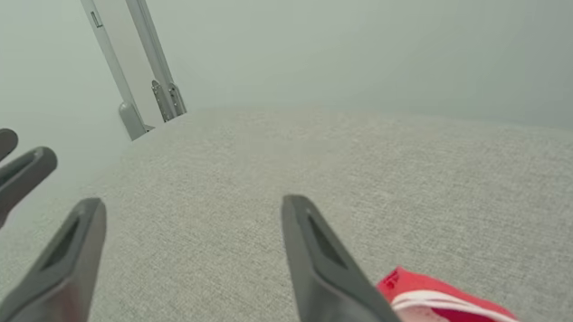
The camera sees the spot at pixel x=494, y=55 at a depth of 654mm.
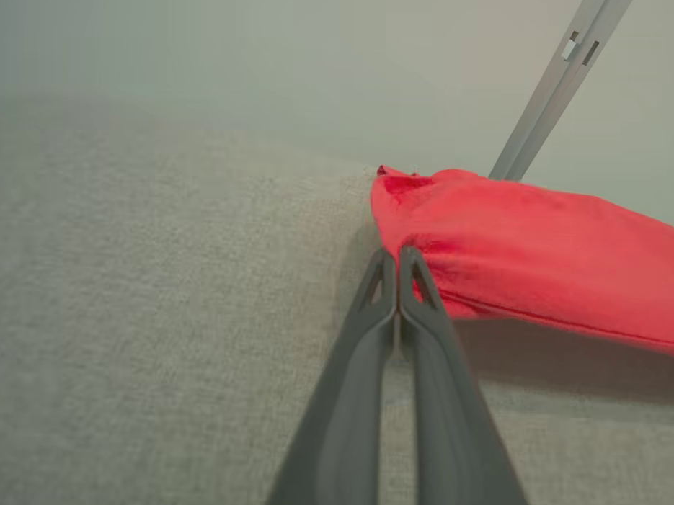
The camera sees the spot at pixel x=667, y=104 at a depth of 475mm.
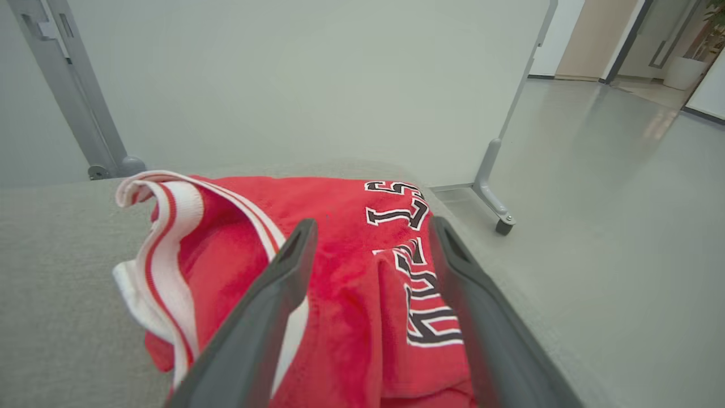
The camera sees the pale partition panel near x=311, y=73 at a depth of 594mm.
